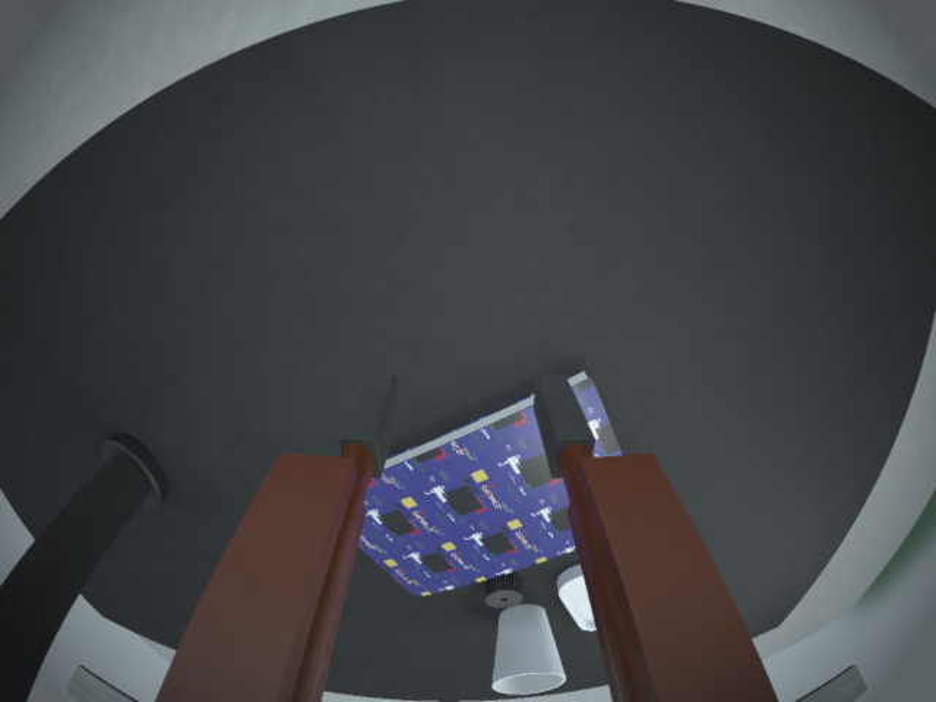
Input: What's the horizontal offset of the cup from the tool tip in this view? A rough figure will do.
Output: Right: 2 inches
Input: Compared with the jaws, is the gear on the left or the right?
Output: Right
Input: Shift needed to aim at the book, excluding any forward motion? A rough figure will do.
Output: Right: 0 inches; down: 6 inches
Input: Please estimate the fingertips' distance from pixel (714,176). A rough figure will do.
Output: Around 8 inches
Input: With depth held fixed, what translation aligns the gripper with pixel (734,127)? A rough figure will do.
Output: Right: 7 inches; up: 5 inches
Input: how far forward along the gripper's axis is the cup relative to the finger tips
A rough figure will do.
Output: Around 2 inches
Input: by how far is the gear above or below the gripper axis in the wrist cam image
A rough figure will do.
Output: Down: 11 inches
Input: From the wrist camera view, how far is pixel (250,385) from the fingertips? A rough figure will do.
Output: Around 8 inches
